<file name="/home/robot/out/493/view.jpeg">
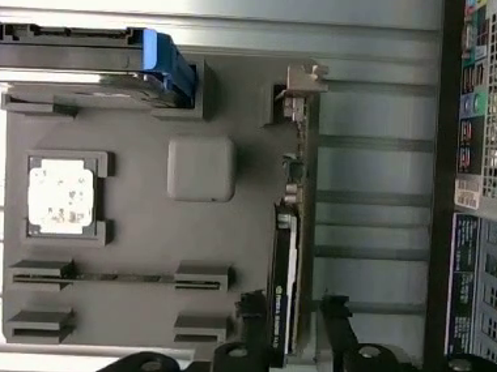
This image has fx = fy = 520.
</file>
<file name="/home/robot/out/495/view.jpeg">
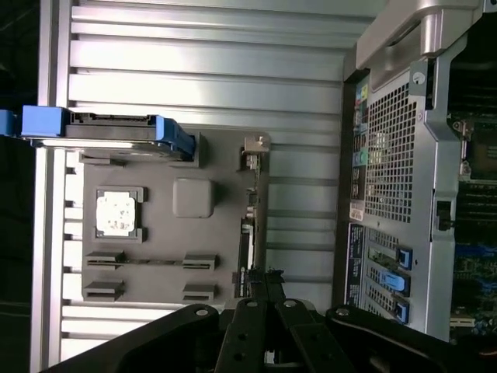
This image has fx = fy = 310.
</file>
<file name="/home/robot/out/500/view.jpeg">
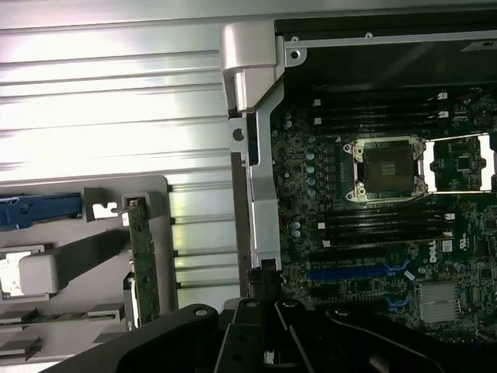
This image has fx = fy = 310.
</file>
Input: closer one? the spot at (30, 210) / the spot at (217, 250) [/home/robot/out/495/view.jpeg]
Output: the spot at (217, 250)
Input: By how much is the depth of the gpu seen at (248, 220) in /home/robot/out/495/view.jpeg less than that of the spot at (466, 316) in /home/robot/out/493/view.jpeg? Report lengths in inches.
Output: 2.2 inches
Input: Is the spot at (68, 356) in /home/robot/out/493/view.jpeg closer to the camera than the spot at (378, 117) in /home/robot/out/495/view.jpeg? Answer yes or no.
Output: no
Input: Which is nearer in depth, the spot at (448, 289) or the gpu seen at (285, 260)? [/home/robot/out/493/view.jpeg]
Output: the gpu seen at (285, 260)
